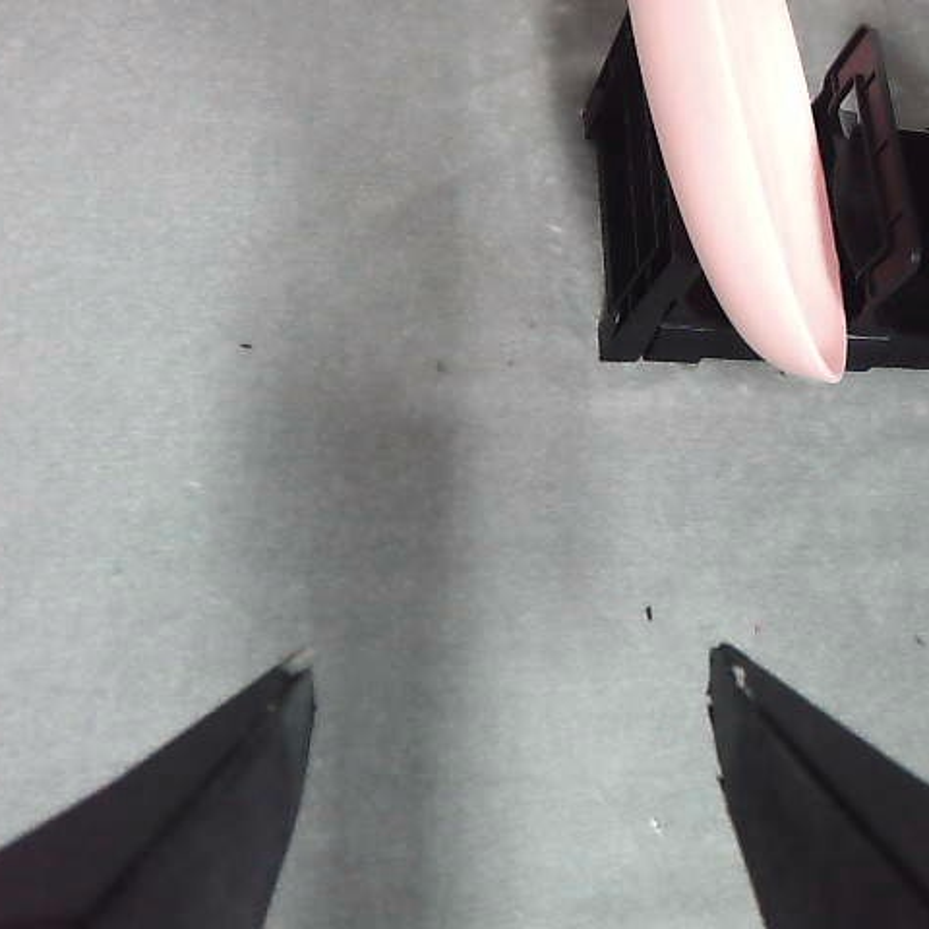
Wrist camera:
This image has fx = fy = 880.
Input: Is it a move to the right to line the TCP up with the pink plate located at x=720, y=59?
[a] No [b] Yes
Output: b
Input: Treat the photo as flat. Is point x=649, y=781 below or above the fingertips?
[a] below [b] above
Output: a
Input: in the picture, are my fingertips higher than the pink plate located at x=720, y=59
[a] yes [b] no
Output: b
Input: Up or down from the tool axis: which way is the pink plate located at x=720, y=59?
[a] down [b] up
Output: b
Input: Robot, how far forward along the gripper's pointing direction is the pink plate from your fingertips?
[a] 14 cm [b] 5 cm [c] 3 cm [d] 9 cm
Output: a
